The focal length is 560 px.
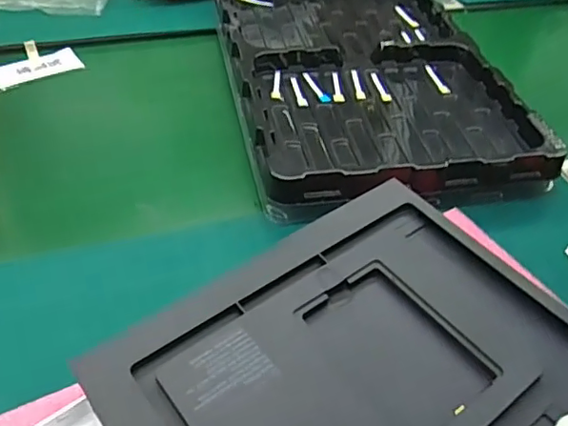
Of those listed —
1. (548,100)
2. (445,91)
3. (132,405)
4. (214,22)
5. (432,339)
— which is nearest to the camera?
(132,405)

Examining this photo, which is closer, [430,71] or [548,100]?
[430,71]

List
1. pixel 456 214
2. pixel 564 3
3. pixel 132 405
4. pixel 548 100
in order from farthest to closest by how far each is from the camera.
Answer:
1. pixel 548 100
2. pixel 564 3
3. pixel 456 214
4. pixel 132 405

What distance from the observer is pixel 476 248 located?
435 millimetres

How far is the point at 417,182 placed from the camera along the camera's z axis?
0.53 meters

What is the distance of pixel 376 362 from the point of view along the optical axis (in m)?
0.37

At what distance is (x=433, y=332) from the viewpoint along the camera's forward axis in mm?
384

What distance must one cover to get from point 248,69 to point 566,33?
69.6 cm

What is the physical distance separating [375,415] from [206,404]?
10.3 centimetres

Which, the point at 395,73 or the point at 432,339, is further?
the point at 395,73

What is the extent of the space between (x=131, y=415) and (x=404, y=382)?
17.0cm

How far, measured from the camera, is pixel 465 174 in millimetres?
548

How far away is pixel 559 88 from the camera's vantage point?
108.7 cm

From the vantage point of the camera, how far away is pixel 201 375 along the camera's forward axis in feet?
1.15

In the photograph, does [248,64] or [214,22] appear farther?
[214,22]

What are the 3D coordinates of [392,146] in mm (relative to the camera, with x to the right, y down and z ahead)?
(113, -69, 583)

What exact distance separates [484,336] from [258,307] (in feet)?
0.51

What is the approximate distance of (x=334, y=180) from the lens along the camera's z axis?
51.4 centimetres

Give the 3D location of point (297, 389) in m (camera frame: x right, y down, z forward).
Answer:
(0.009, 0.110, 0.349)

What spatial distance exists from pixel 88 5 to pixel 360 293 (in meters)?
0.63

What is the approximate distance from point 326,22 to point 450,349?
0.55 m

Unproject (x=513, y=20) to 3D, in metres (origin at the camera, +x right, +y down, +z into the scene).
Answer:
(0.435, -0.365, 1.061)

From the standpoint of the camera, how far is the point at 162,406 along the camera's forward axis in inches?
13.29
